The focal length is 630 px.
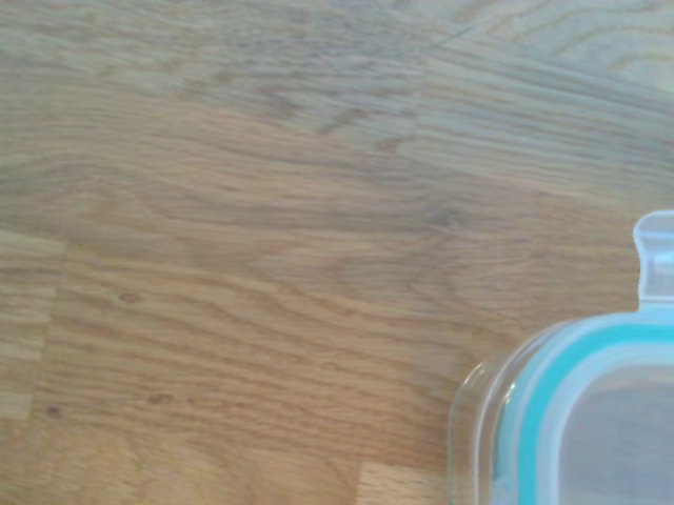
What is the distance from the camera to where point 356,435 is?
0.204 m

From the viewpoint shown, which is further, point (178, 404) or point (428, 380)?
point (428, 380)

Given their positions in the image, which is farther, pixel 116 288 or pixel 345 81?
pixel 345 81

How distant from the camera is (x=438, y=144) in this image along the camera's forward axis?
21.9 cm

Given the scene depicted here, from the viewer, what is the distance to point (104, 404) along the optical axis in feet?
0.604

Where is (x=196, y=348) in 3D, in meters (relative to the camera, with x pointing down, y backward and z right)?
(0.028, -0.192, -0.045)

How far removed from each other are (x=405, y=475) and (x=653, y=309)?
4.39 inches

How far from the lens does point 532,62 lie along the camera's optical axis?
23.2cm

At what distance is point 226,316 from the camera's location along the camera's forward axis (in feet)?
0.641

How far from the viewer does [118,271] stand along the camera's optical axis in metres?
0.188

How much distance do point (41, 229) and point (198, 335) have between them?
5.4 cm

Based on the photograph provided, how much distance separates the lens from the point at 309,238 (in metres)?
0.204

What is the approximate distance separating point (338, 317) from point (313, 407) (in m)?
0.030

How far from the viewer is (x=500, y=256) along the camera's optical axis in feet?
0.731

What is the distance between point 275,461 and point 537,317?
0.103m

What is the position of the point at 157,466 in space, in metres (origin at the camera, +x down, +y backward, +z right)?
(0.062, -0.187, -0.055)

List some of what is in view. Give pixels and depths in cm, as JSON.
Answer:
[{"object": "lid", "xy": [591, 422], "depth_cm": 22.3}]

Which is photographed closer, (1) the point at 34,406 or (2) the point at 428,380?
(1) the point at 34,406
